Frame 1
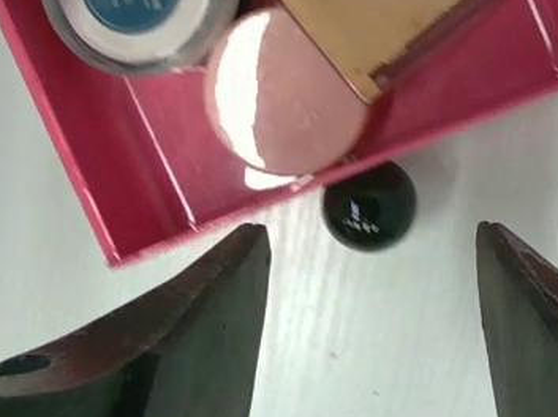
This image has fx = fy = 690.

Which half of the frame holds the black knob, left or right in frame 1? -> right
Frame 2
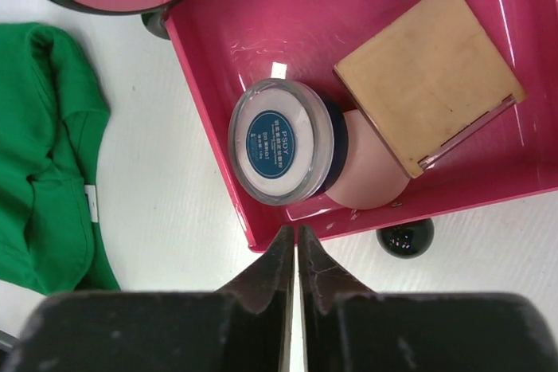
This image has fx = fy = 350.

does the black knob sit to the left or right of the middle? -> right
